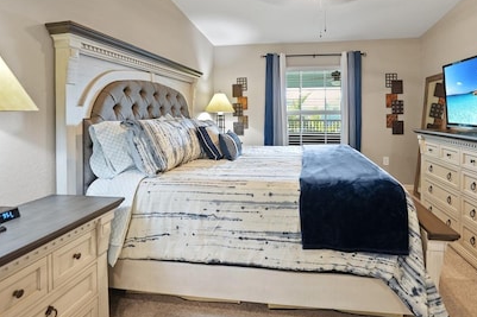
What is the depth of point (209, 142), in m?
2.465
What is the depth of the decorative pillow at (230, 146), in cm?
249.6
